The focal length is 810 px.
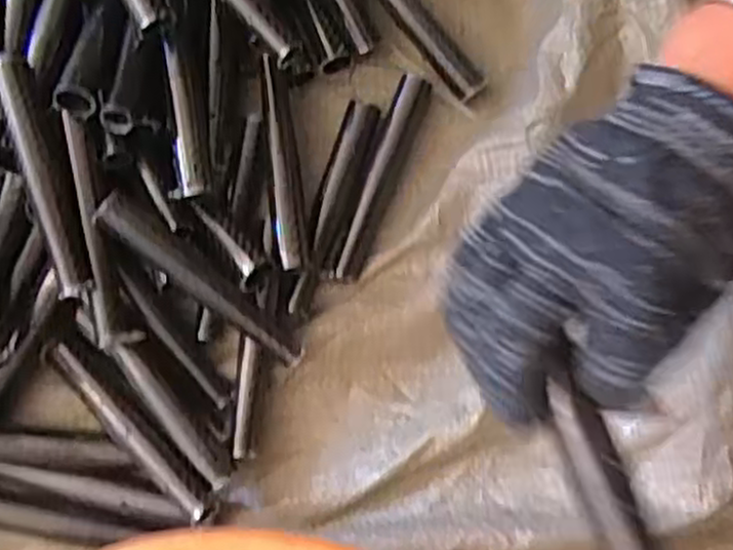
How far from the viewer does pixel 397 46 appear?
0.555 m

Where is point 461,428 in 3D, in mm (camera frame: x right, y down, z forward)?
(55, 87, 483)

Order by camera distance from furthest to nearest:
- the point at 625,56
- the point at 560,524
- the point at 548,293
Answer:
the point at 625,56 → the point at 560,524 → the point at 548,293

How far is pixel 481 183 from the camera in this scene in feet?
1.713

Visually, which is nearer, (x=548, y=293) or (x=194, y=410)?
(x=548, y=293)

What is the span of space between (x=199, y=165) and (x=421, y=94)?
0.161m

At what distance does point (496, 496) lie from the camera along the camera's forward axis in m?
0.483

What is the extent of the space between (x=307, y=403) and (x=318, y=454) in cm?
3.2

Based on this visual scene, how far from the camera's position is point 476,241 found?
12.53 inches

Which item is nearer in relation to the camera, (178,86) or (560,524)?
(560,524)

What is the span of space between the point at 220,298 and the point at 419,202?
15.1 cm

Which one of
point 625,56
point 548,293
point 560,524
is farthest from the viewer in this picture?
point 625,56

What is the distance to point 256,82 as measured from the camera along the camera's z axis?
1.798 feet

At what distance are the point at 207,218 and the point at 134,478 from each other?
0.163m

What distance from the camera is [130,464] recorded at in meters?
0.507

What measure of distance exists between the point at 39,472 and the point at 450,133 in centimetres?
33.8

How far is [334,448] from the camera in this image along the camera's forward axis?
0.513 metres

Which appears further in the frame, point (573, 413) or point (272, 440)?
point (272, 440)

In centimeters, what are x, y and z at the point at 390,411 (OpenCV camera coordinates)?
(1.5, 8.3, 51.6)

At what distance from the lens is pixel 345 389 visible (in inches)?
20.64

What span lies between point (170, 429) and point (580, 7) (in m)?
0.361

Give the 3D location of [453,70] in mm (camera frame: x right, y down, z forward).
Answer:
(60, -140, 543)

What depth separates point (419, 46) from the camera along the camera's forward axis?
0.547 metres
